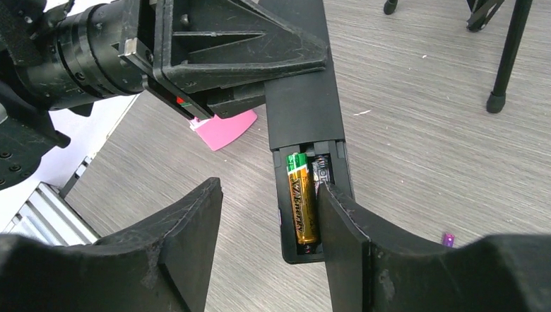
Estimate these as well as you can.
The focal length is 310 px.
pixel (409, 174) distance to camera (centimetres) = 38.7
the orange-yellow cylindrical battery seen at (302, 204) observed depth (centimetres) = 14.3
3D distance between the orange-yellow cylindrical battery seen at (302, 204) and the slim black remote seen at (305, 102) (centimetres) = 5.0
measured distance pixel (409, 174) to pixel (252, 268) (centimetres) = 23.9
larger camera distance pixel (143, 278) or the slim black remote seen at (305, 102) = slim black remote seen at (305, 102)
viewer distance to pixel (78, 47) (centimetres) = 18.2
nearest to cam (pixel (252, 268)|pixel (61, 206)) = pixel (252, 268)
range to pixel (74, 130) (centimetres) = 61.5
